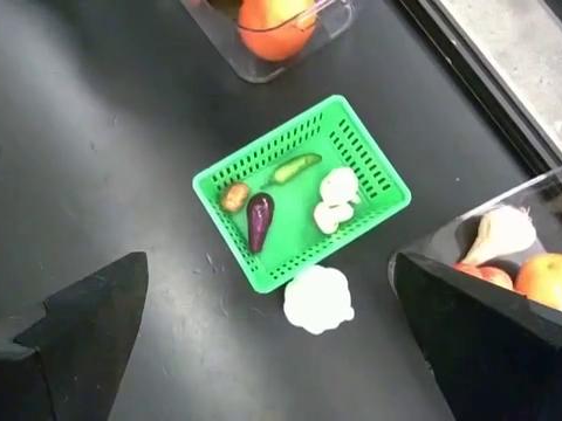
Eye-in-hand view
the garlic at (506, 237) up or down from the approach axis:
down
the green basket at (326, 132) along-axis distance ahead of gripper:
28.0 cm
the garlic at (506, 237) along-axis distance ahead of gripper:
20.5 cm
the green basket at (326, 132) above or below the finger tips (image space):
above
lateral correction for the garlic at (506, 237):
right
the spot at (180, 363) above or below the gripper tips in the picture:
below
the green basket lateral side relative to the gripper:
right
